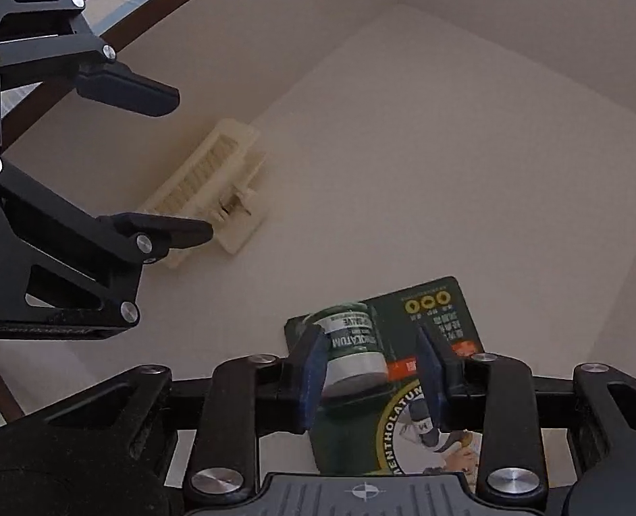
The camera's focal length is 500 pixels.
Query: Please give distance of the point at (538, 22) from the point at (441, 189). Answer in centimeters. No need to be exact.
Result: Just about 14 cm.
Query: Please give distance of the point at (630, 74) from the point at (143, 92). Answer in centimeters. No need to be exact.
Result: Just about 28 cm.
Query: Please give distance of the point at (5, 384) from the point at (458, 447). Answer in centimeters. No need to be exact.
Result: Just about 18 cm.
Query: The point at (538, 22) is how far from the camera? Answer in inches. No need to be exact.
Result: Looks like 11 in.
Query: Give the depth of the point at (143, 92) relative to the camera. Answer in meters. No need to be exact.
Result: Depth: 0.20 m.
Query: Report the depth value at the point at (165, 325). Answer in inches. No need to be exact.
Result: 10 in.
